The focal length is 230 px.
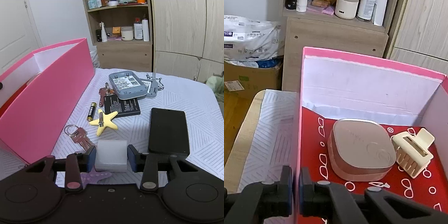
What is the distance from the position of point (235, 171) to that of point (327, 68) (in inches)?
6.81

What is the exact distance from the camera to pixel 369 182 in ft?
0.855

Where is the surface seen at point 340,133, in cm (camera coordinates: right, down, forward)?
(0.5, 2.5, 27.8)

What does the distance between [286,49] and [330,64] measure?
2.689 feet

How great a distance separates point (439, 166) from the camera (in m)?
0.299

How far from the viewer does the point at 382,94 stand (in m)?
0.331

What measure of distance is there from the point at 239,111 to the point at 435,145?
1.205 metres

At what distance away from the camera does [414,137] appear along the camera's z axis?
295mm

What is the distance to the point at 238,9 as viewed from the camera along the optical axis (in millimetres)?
1213

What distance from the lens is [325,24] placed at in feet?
3.203

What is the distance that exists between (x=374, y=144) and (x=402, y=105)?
98 millimetres

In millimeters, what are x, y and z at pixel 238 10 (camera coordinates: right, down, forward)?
(-555, -614, 1216)

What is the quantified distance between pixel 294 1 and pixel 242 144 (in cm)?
87.5

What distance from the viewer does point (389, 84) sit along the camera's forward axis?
1.052ft

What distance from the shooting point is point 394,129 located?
0.355m

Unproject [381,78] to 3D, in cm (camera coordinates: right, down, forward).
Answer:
(6.3, -4.5, 31.5)

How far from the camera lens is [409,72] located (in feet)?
1.021

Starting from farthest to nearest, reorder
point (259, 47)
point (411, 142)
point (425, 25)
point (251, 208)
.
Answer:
point (259, 47)
point (425, 25)
point (411, 142)
point (251, 208)

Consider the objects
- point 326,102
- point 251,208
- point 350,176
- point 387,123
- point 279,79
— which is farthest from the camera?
point 279,79

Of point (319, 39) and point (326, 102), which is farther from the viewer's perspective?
point (319, 39)

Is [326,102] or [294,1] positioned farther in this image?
[294,1]

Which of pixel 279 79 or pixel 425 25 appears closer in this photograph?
pixel 425 25

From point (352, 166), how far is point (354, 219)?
7.01 inches
